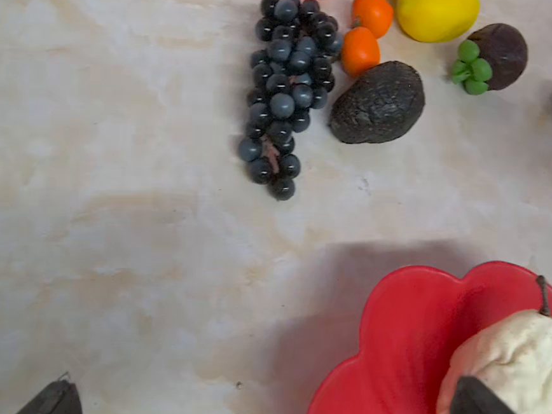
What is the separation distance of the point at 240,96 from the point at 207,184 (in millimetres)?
84

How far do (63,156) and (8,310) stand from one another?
3.85 inches

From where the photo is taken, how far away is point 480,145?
410 millimetres

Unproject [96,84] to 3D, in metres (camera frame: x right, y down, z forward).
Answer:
(-0.137, -0.088, 0.314)

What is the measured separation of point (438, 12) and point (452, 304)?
0.269 m

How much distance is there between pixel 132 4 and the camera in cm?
35.5

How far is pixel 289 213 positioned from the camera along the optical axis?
1.049 ft

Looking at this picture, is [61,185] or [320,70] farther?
[320,70]

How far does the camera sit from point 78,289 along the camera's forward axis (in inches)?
10.09

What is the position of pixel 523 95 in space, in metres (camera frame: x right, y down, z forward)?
(0.265, -0.115, 0.463)

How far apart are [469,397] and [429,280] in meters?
0.189

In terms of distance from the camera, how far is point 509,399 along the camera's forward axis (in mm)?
246

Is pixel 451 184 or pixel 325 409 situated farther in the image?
pixel 451 184

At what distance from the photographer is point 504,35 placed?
40.0 centimetres

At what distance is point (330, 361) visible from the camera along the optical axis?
286mm

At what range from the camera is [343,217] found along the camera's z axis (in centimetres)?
33.3

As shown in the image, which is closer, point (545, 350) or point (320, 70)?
point (545, 350)
